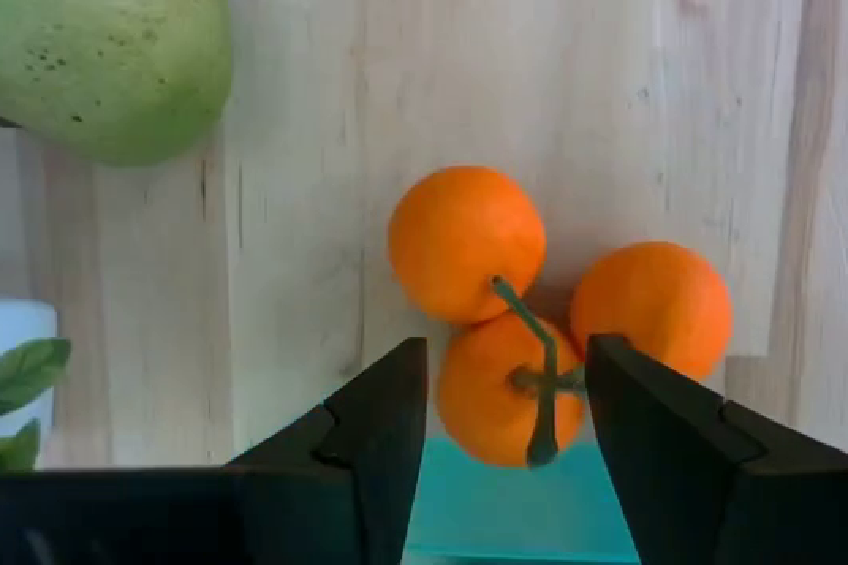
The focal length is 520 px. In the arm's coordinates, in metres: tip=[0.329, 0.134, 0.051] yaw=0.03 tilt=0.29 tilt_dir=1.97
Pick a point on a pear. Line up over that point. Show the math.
Pear: pixel (100, 68)
Going straight down, the gripper lands at: (520, 338)
Error right in the image: about -0.088 m
Error up in the image: about 0.062 m
Image right, in the arm's axes = (cos(yaw), sin(yaw)) = (cos(0.03), sin(0.03)) = (1.000, 0.030)
Image up, in the arm's axes = (-sin(yaw), cos(yaw)) = (-0.030, 1.000)
Move = error right * image right + error up * image up = -0.088 * (1.000, 0.030) + 0.062 * (-0.030, 1.000) = (-0.090, 0.059) m
Target = tip + move = (0.329, 0.134) + (-0.090, 0.059) = (0.239, 0.193) m
Length of the move = sqrt((-0.090)^2 + 0.059^2) = 0.108 m
Lined up before the move (within 0.02 m)? 0.108 >= 0.02, so no
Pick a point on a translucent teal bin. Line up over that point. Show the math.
Translucent teal bin: pixel (491, 511)
Going straight down, the gripper lands at: (520, 338)
Error right in the image: about -0.006 m
Error up in the image: about -0.042 m
Image right, in the arm's axes = (cos(yaw), sin(yaw)) = (cos(0.03), sin(0.03)) = (1.000, 0.030)
Image up, in the arm's axes = (-sin(yaw), cos(yaw)) = (-0.030, 1.000)
Move = error right * image right + error up * image up = -0.006 * (1.000, 0.030) + (-0.042) * (-0.030, 1.000) = (-0.005, -0.042) m
Target = tip + move = (0.329, 0.134) + (-0.005, -0.042) = (0.324, 0.092) m
Length of the move = sqrt((-0.005)^2 + (-0.042)^2) = 0.042 m
Lined up before the move (within 0.02 m)? 0.042 >= 0.02, so no
